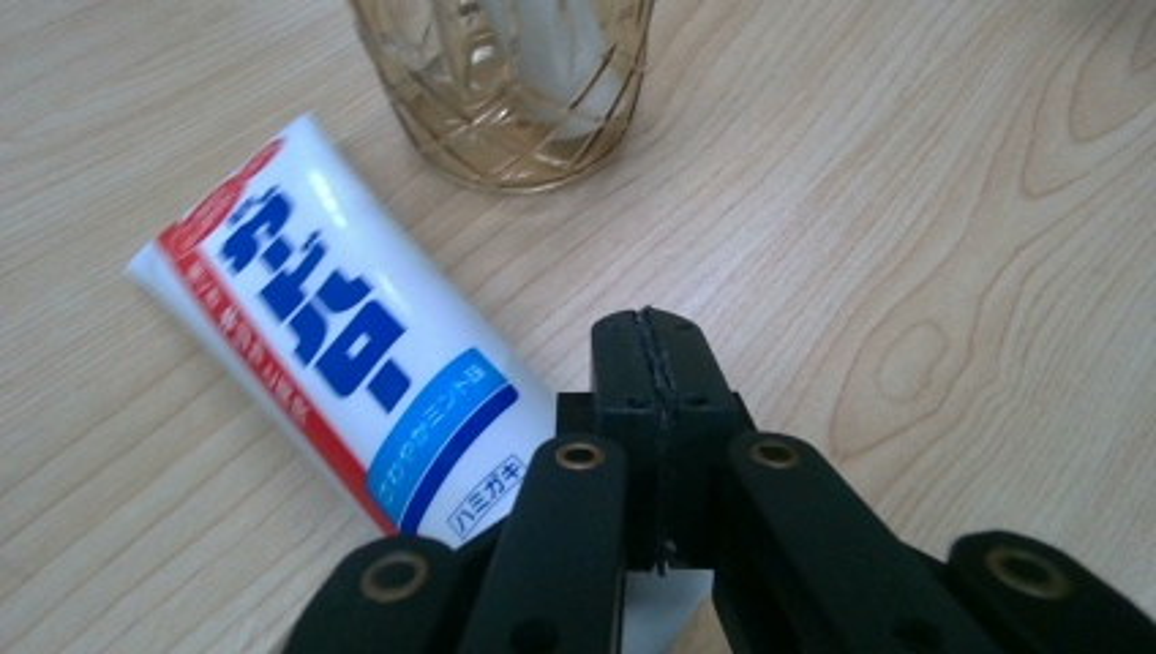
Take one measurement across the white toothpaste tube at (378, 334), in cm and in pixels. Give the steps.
Real span ≈ 4.5 cm
Endpoints: (279, 421), (443, 278)
Apparent span = √((443 − 279)² + (421 − 278)²) = 218 px
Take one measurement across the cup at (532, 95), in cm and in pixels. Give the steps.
Real span ≈ 6.3 cm
Endpoints: (388, 95), (636, 95)
Apparent span = 636 − 388 = 248 px
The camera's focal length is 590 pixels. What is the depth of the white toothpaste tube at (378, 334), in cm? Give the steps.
Distance = focal length × real span / apparent span = 590 × 4.5 / 218 = 12.2 cm
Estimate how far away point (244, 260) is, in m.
0.131
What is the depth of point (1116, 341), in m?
0.144
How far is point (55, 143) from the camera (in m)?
0.174
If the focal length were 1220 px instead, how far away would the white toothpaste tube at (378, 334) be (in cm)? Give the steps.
Distance = focal length × real span / apparent span = 1220 × 4.5 / 218 = 25.2 cm
